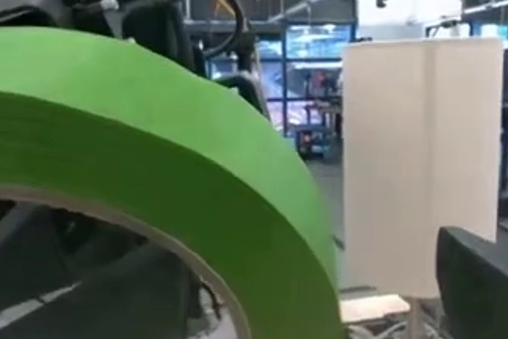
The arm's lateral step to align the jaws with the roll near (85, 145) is 3.9 cm to the left.
